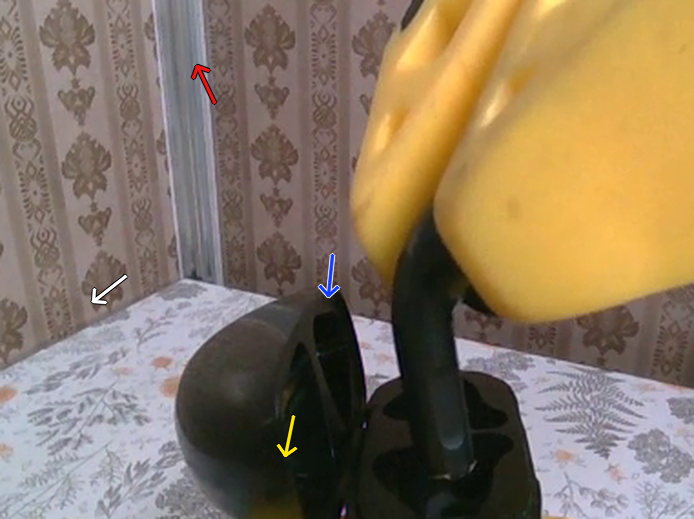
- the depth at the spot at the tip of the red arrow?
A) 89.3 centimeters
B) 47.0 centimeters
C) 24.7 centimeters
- A
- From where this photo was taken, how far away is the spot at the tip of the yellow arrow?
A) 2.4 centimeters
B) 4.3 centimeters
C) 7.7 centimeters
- C
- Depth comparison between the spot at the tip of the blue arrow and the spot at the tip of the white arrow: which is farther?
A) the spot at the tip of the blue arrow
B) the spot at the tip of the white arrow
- B
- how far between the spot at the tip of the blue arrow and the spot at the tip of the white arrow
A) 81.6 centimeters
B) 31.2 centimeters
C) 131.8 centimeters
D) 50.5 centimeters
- A
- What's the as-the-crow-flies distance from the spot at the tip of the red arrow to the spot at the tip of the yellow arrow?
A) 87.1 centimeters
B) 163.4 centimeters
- A
